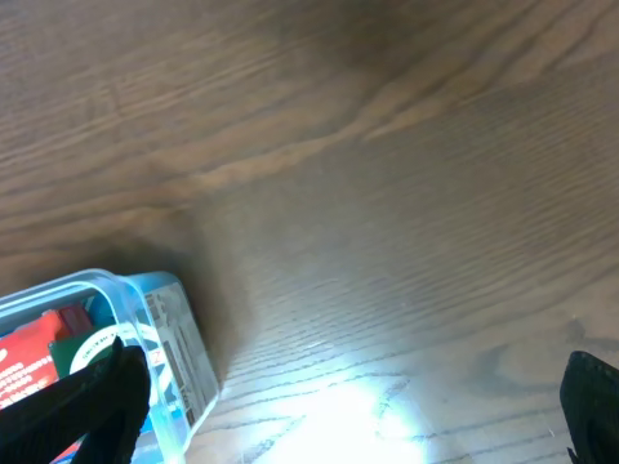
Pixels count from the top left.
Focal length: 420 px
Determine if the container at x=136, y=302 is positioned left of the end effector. yes
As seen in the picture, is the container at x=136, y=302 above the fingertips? Yes.
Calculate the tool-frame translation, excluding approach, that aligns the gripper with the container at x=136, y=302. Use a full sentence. It's 13.3 cm left and 7.3 cm down in the gripper's frame.
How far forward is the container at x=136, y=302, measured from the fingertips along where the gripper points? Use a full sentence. The remaining forward travel before the fingers are even with the container at x=136, y=302 is 13.8 cm.
